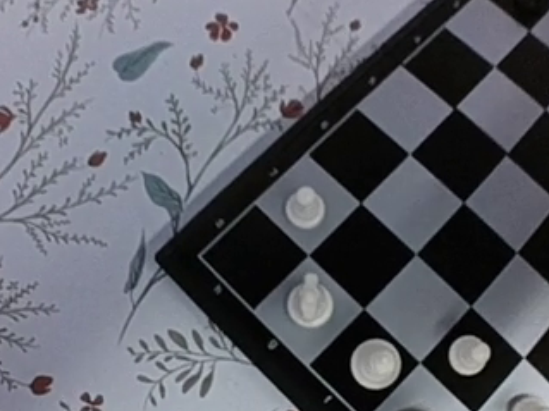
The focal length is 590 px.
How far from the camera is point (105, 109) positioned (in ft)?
0.933

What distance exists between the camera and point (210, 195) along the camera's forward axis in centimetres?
26.7

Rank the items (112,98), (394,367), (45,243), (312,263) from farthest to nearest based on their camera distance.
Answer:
(112,98), (45,243), (312,263), (394,367)

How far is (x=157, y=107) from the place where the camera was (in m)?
0.283

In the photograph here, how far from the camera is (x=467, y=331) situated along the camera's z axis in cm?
22.6

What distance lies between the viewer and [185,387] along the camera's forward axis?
242 millimetres

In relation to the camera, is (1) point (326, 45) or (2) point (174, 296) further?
(1) point (326, 45)

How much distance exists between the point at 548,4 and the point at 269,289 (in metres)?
0.203

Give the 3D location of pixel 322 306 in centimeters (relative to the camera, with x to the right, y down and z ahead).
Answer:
(1.9, 3.9, 22.5)

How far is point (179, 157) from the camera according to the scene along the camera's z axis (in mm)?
274

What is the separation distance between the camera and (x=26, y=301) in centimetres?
25.7

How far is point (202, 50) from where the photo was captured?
29.1 centimetres

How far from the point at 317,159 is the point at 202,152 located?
2.24 inches

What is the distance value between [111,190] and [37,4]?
131 millimetres

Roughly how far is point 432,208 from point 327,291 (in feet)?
0.188

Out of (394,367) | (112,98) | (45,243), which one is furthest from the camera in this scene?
(112,98)

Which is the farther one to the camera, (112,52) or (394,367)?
(112,52)

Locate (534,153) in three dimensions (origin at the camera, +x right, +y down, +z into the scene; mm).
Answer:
(117, -24, 247)

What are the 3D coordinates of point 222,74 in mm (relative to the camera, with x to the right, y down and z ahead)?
(-26, -65, 286)

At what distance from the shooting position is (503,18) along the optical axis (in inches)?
10.62

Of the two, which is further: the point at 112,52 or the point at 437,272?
the point at 112,52

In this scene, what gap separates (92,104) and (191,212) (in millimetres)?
80

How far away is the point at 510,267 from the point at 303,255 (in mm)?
87
